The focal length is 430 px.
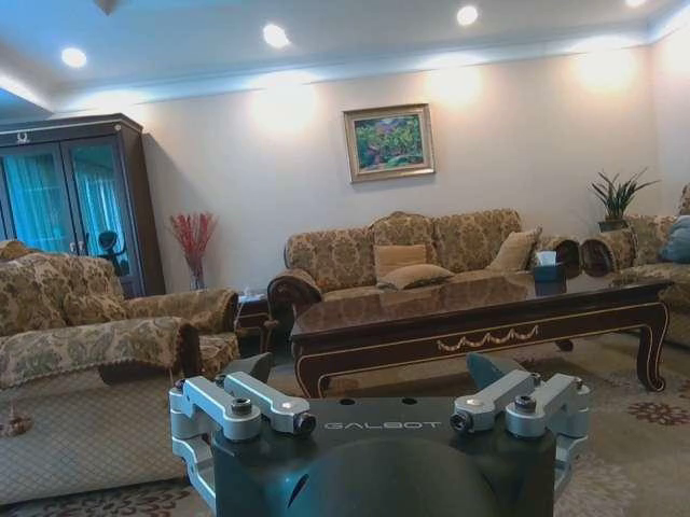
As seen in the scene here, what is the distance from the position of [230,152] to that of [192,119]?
0.448 metres

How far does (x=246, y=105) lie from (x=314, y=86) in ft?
2.097

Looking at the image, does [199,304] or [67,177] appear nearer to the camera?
[199,304]

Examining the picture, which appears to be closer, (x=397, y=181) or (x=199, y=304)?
(x=199, y=304)

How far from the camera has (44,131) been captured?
10.907ft

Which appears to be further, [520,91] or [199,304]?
[520,91]

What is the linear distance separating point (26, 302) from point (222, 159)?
2.439m

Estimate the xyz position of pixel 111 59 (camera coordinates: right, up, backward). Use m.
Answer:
(-1.895, 1.661, -3.407)

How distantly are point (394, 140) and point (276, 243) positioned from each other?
1.443 meters

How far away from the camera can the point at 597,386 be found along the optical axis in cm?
206.6

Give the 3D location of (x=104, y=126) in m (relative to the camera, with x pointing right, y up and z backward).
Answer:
(-1.915, 1.097, -3.340)

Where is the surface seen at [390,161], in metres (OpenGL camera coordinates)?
(0.411, 0.964, -3.941)

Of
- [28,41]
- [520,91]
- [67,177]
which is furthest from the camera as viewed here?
[520,91]

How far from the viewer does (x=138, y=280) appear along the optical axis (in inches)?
136.57

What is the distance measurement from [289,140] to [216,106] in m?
0.724

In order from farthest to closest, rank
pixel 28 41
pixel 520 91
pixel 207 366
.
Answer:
pixel 520 91
pixel 28 41
pixel 207 366

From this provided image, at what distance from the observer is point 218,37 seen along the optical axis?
10.864 ft

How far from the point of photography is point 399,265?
3542mm

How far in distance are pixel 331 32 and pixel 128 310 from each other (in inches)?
104.58

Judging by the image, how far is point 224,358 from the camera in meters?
2.012

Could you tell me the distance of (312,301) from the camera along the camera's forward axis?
9.981 ft

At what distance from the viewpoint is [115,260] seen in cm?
348.9

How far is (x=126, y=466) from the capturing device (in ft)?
5.280
